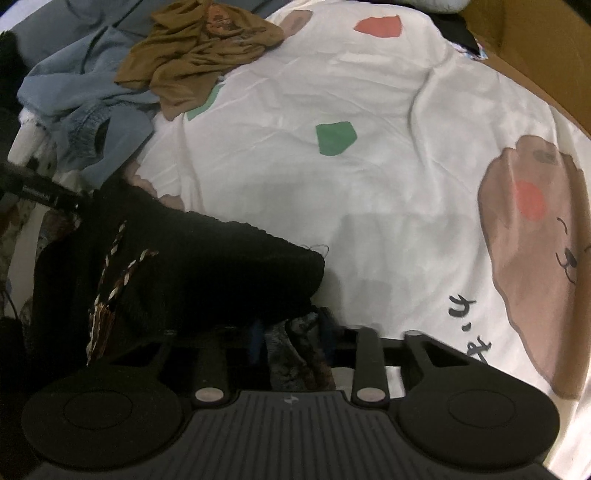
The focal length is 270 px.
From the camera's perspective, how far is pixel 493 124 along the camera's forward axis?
21.3cm

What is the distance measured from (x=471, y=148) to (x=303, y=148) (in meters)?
0.16

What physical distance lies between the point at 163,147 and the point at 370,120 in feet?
0.83

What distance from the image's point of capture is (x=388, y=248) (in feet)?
0.59

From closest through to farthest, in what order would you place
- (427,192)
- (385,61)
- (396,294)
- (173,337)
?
(173,337), (396,294), (427,192), (385,61)

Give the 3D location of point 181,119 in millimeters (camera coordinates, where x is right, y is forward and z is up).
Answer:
(-153, 326, 178)

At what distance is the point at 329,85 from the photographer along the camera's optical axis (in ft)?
0.96

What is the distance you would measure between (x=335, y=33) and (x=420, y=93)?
0.634 ft

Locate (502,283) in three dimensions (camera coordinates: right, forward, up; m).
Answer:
(0.142, 0.145, -0.024)

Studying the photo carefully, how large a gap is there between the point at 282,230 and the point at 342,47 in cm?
31.1

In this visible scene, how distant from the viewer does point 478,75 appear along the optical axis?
26.3 cm

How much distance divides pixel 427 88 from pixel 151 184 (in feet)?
1.12

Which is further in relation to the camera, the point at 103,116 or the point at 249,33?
the point at 249,33

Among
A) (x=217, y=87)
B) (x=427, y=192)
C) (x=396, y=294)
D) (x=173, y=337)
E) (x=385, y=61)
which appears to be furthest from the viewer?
(x=217, y=87)

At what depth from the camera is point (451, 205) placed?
0.18 meters

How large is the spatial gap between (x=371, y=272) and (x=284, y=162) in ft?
0.43

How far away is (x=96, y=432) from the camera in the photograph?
3.5 cm

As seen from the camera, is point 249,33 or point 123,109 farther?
point 249,33

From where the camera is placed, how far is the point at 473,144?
206 millimetres

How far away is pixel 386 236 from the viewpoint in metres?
0.18

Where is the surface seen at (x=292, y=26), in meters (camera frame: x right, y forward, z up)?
(0.000, 0.373, 0.400)

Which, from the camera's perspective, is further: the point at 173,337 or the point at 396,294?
the point at 396,294

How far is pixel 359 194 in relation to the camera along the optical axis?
0.677ft
